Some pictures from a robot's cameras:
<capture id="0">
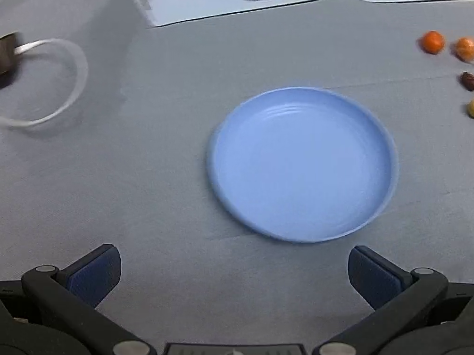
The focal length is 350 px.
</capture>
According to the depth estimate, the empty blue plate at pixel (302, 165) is fifteen inches from the camera.
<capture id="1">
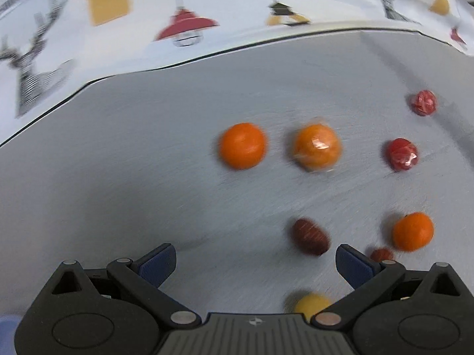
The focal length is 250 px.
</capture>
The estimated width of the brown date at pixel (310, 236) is one inch.
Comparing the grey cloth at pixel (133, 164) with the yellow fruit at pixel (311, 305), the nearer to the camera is the yellow fruit.
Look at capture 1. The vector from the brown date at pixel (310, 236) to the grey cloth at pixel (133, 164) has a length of six inches.
